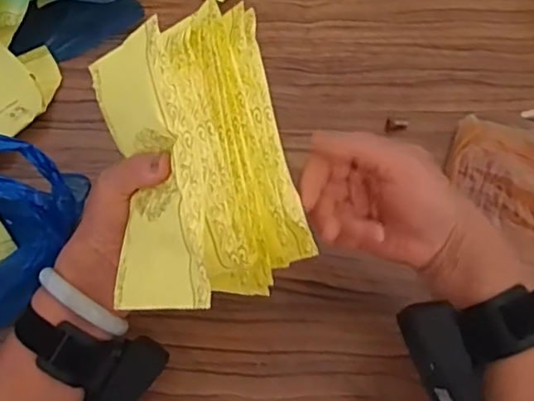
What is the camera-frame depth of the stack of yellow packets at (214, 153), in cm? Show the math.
Edge pixels: (145, 21), (208, 308)
Real size across the line of sight ≈ 19.6 cm
Apparent size = √((208 − 145)² + (308 − 21)²) = 294 px
Focal length ≈ 590 px
Depth = focal length × real size ÷ apparent size = 590 × 19.6 ÷ 294 = 39.3 cm
